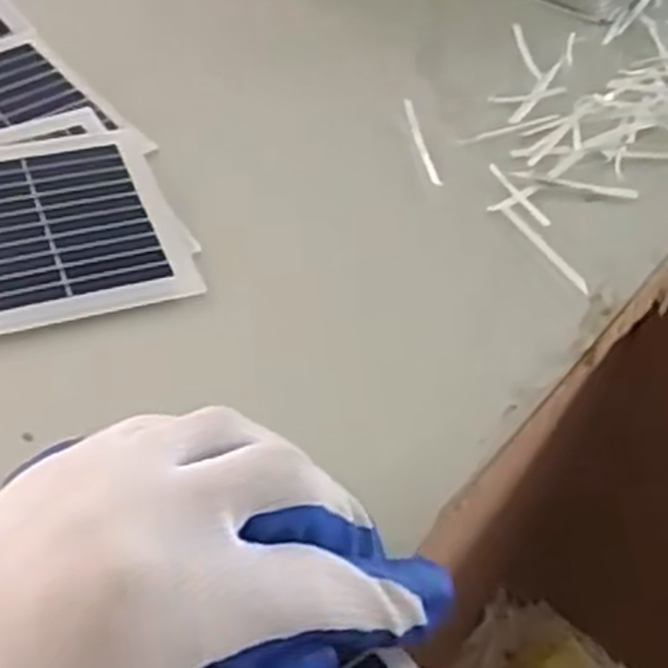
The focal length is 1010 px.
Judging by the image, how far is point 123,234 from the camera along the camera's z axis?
37.2 cm

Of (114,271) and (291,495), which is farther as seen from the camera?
(114,271)

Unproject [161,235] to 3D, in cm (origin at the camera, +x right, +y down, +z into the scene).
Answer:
(-6.5, -3.7, 37.6)

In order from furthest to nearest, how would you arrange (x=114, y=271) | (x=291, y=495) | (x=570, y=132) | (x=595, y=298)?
(x=570, y=132)
(x=595, y=298)
(x=114, y=271)
(x=291, y=495)

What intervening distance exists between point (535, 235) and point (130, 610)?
25.5 cm

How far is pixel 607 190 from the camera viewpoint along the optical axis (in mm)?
445

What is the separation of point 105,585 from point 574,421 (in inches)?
32.81

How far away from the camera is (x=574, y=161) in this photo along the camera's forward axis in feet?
1.487

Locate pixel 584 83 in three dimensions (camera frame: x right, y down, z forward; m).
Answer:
(0.123, -0.124, 0.503)

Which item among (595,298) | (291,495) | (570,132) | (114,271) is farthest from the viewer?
(570,132)

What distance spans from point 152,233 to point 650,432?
2.352 feet

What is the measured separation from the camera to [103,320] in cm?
34.7

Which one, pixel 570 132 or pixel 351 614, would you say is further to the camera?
pixel 570 132

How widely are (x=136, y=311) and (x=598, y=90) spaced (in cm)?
27.3

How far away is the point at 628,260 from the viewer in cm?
41.2

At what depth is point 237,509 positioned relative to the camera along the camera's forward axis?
0.777 ft

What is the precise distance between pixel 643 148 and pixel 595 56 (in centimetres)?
8.2

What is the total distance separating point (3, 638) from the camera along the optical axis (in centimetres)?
21.3

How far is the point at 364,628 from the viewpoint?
251mm

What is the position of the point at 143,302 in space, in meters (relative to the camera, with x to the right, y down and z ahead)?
(-0.068, -0.011, 0.354)

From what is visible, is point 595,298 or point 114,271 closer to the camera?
point 114,271

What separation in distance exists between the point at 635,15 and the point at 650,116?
0.116 metres

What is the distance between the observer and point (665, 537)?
1.021m
